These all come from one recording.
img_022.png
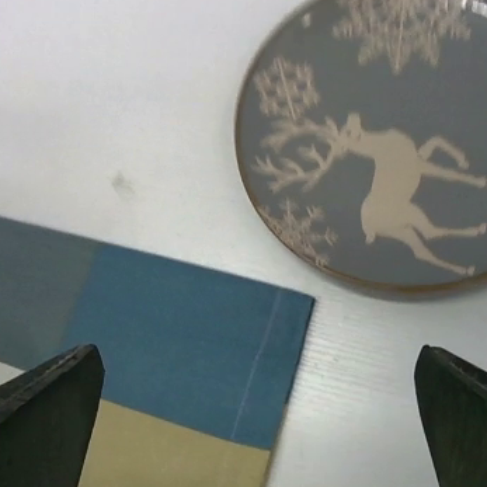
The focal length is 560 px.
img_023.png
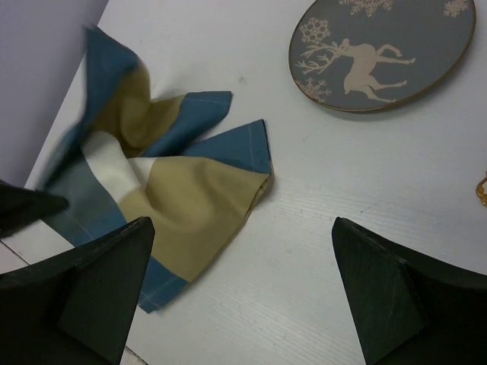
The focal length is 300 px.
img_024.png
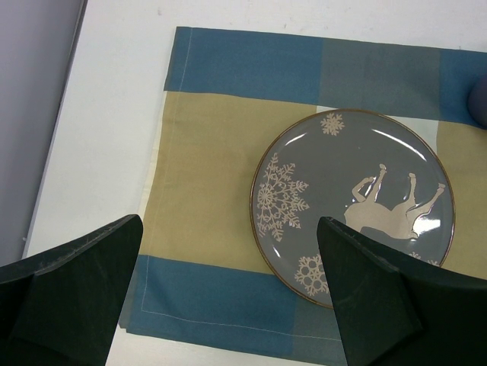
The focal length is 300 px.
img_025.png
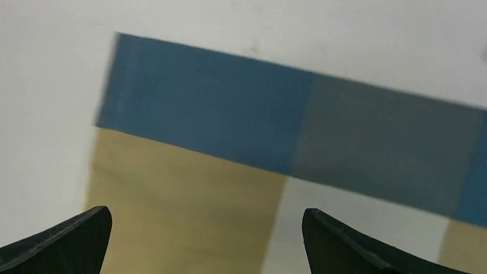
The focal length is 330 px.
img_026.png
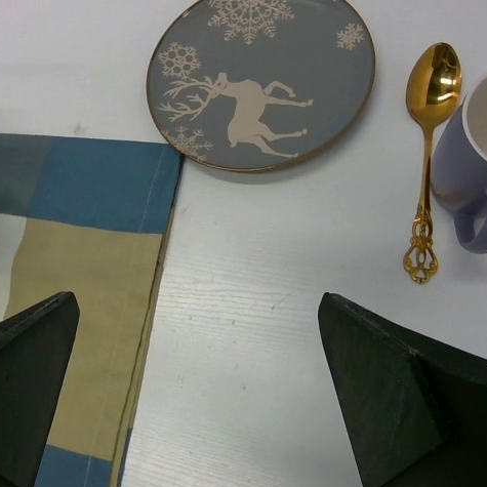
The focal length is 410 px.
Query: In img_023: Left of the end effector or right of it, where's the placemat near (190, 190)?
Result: left
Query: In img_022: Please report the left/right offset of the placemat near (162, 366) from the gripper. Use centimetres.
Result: left 5.7
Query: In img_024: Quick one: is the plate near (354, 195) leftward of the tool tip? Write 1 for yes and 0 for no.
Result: 0
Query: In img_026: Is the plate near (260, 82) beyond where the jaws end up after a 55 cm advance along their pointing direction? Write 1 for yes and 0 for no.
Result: 0
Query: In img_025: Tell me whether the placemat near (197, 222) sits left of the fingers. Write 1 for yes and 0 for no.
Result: 1
